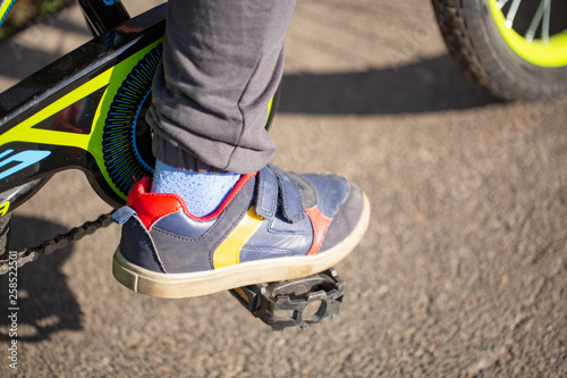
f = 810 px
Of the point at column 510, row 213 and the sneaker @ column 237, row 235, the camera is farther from the point at column 510, row 213.
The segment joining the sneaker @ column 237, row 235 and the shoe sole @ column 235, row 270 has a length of three centimetres.
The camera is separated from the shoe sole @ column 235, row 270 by sixty-two centimetres.
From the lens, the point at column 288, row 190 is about sixty-three centimetres away.
